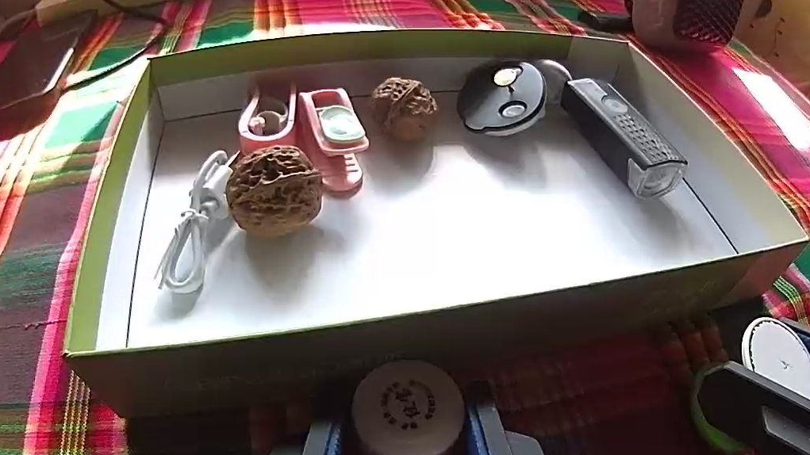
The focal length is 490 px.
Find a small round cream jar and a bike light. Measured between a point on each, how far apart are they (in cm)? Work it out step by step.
Small round cream jar: pixel (408, 419), depth ≈ 10.9 cm
Bike light: pixel (627, 138), depth ≈ 18.2 cm
Difference across the image ≈ 12.8 cm
Depth difference = 18.2 − 10.9 = 7.3 cm
Total distance = √(difference across the image² + depth difference²) = √(12.8² + 7.3²) = 14.7 cm
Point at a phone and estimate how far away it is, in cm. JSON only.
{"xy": [24, 82], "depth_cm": 21.1}
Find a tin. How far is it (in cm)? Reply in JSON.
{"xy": [781, 372], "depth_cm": 10.4}
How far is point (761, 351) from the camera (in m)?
0.107
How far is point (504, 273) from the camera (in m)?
0.161
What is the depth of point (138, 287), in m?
0.143
